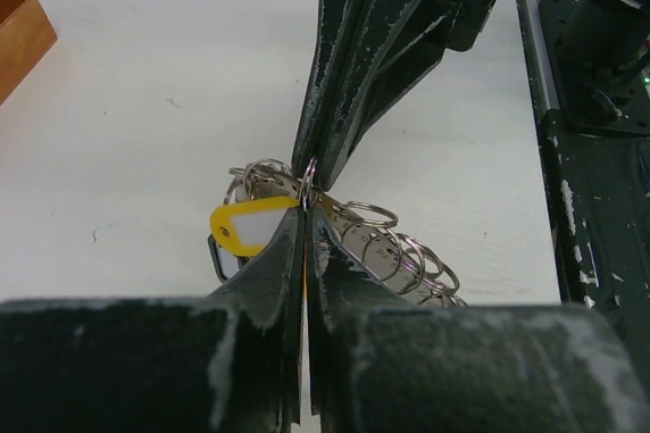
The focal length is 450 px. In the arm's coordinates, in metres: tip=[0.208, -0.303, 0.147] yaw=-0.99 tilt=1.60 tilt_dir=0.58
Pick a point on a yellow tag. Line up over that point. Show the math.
Yellow tag: at (243, 227)
Going straight down, the gripper lands at: (305, 216)
Error right in the picture: about -0.023 m
Error up in the picture: about 0.005 m (measured in the arm's xy plane; from this camera angle, the point appears below the landing spot)
Picture right, in the arm's axes = (cos(yaw), sin(yaw)) = (cos(-0.99), sin(-0.99)) = (0.549, -0.836)
Picture up, in the arm's axes = (-sin(yaw), cos(yaw)) = (0.836, 0.549)
Move = error right * picture right + error up * picture up = -0.023 * (0.549, -0.836) + 0.005 * (0.836, 0.549) = (-0.008, 0.022) m
New position = tip + move = (0.208, -0.303) + (-0.008, 0.022) = (0.200, -0.281) m
Distance to move = sqrt((-0.008)^2 + 0.022^2) = 0.023 m
Already lined up (within 0.02 m)? 0.023 >= 0.02, so no
